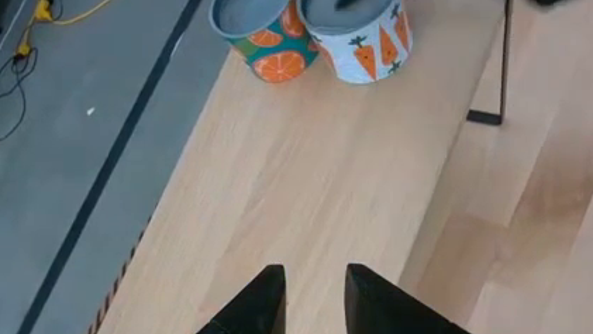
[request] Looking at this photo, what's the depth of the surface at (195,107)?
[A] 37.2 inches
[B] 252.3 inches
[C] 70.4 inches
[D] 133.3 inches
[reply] [C] 70.4 inches
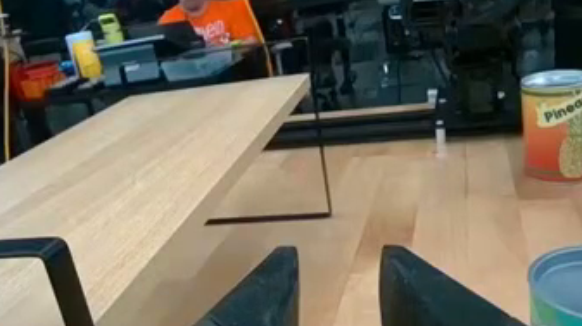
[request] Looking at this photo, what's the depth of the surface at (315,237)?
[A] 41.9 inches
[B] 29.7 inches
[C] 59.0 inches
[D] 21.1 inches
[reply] [D] 21.1 inches
